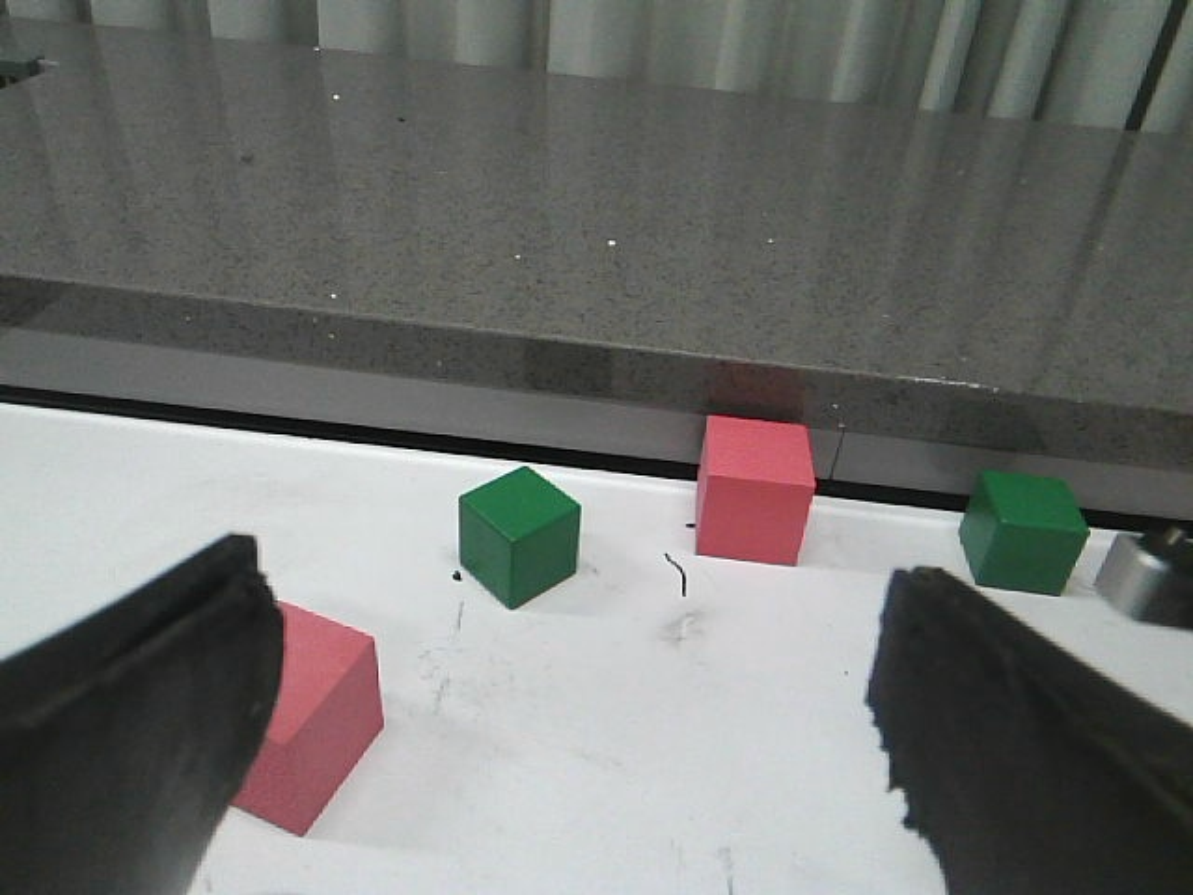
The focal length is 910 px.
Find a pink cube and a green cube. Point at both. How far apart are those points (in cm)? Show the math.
Pink cube: pixel (755, 485), depth ≈ 50.5 cm
Green cube: pixel (519, 523), depth ≈ 47.8 cm
Offset in the image plane ≈ 13.0 cm
Depth offset = 50.5 - 47.8 = 2.7 cm
Distance = √(offset in the image plane² + depth offset²) = √(13.0² + 2.7²) = 13.3 cm
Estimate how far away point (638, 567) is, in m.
0.527
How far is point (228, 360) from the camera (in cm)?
59.2
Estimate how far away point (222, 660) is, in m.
0.090
